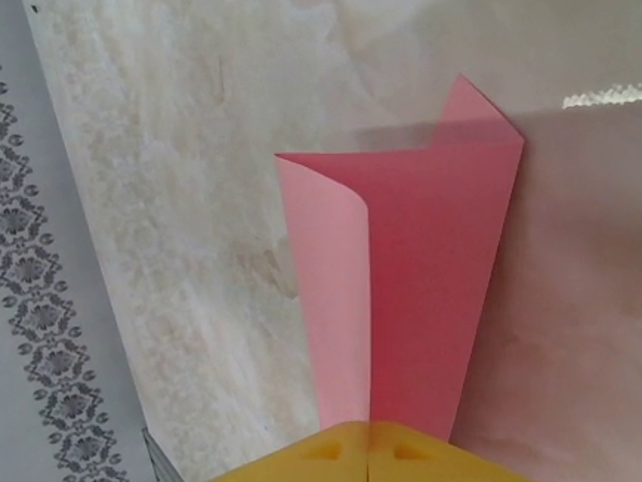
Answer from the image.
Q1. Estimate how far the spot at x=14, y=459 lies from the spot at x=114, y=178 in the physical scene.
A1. Around 43.8 cm.

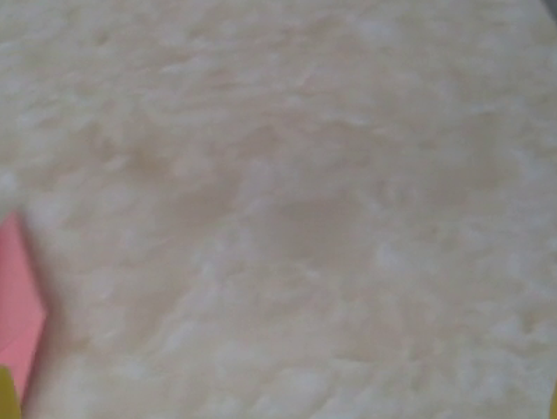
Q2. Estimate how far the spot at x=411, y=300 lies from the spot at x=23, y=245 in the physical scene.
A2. Around 25.1 cm.

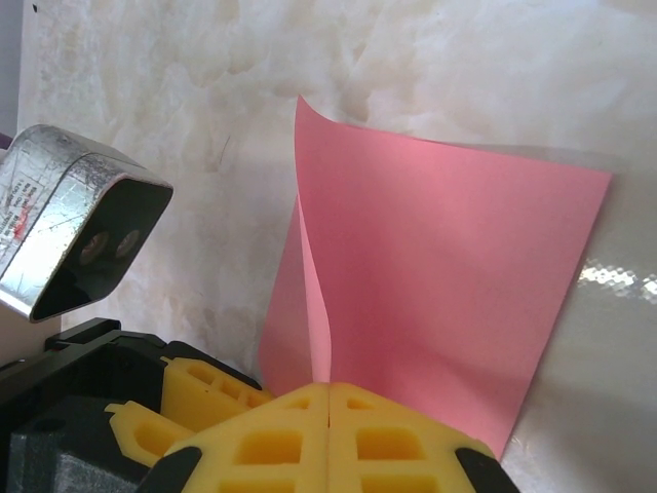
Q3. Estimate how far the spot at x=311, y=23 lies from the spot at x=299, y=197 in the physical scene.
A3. Around 6.2 cm.

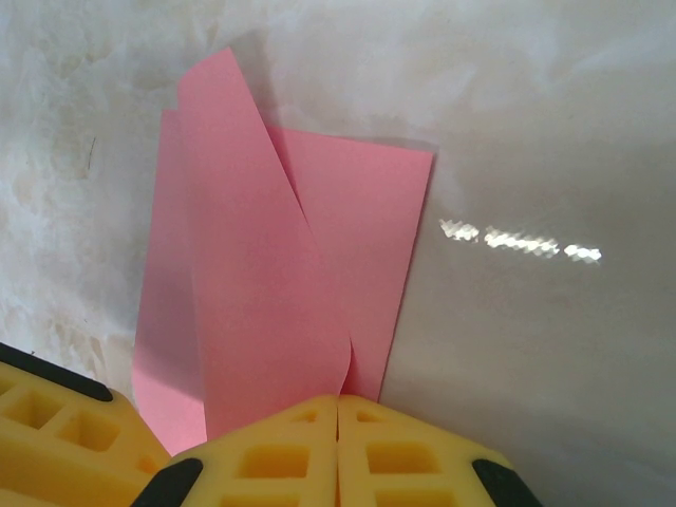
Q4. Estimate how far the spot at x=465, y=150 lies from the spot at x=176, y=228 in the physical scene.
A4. Around 8.9 cm.

